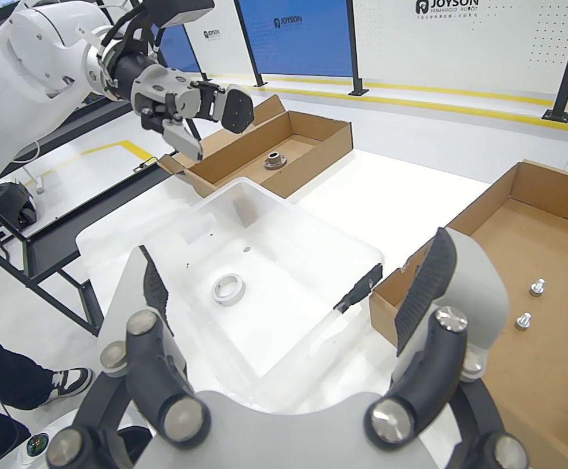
**How far back from the lens is the spot at (x=353, y=26) in cm? Leave out the unit.**
203.0

**What's the depth to the spot at (x=503, y=24) in cm? Leave out the unit.**
138.8

**Straight-line distance, the spot at (x=522, y=272) to the spot at (x=267, y=328) in cm? Leave out the unit.**
33.0

**how about the spot at (x=338, y=182), is it farther than 90 cm from the camera**
No

**What is the distance between the spot at (x=503, y=24) and the spot at (x=338, y=182), measured point to point in cm? Leave out the unit.**
179.6

**From where the camera sits, does the spot at (x=522, y=272) lie nearer than the spot at (x=359, y=19)?**
Yes

**Checking: how far is the spot at (x=267, y=328) from my camera right now in cm? Leave out the unit.**
37.4

**From where this photo was taken, how far away is the spot at (x=43, y=448) in cm? Leave out the unit.**
54.4

